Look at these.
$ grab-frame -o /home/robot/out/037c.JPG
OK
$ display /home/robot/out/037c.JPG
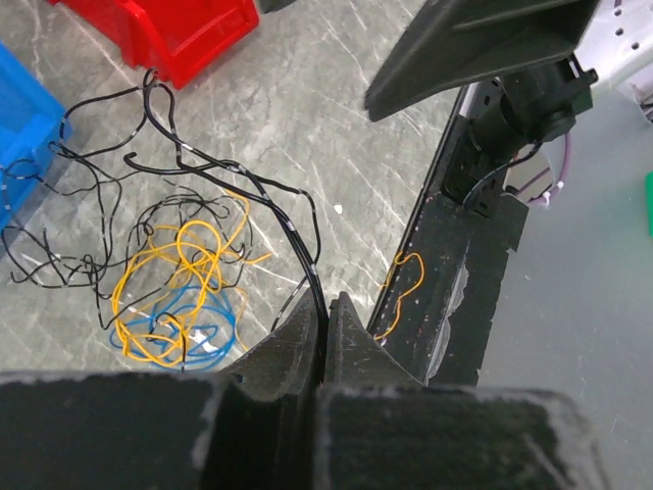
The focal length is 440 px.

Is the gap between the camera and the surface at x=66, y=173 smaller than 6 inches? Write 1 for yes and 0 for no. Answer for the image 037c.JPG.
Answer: 0
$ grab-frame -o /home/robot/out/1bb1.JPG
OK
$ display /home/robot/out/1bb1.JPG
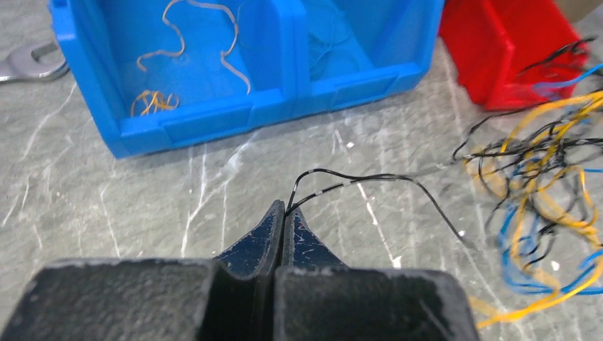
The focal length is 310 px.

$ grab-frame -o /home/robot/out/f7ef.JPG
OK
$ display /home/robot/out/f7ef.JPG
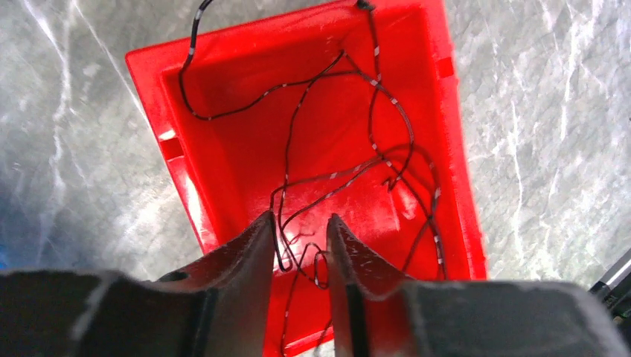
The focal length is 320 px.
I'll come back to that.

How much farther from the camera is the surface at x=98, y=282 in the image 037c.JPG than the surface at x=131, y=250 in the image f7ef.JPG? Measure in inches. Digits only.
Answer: 6.2
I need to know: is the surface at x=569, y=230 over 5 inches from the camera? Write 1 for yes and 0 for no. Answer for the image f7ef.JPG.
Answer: 1
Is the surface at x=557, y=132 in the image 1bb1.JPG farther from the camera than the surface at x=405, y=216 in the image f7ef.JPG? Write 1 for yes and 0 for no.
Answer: 1
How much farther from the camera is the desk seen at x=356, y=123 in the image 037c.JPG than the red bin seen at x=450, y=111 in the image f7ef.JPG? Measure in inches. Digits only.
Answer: 13.6
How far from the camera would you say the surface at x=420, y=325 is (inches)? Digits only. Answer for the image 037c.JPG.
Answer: 16.7
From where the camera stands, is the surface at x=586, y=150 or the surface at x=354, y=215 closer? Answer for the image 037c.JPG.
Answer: surface at x=354, y=215
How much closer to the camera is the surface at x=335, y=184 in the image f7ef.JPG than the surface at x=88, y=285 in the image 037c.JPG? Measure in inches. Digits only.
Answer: 5.5
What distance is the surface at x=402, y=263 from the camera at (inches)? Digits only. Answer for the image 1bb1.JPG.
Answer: 11.0
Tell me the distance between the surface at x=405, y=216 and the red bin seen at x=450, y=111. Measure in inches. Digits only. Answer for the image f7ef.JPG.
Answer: 3.8
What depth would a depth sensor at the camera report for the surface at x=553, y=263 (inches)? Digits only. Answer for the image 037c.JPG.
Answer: 19.8
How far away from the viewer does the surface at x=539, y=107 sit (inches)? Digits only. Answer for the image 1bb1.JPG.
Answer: 14.9
